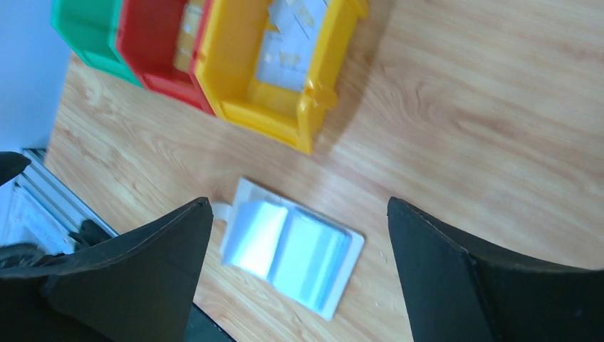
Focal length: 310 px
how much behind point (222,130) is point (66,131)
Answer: About 13.0 centimeters
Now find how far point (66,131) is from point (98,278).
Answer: About 56.6 centimeters
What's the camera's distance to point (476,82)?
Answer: About 26.4 centimeters
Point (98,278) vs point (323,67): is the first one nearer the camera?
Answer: Yes
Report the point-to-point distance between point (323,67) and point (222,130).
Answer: About 17.5 centimeters
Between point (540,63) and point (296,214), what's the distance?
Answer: About 25.7 centimeters
